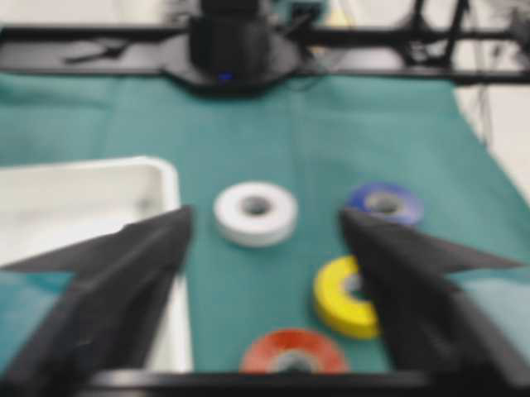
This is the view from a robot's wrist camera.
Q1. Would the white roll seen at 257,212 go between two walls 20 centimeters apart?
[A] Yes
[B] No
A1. A

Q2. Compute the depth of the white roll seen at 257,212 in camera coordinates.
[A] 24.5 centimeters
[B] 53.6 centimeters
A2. B

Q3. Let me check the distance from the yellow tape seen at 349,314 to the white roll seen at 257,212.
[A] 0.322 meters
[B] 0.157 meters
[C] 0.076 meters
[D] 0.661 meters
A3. B

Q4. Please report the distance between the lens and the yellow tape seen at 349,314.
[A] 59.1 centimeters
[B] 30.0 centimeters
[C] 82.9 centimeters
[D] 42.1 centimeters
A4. D

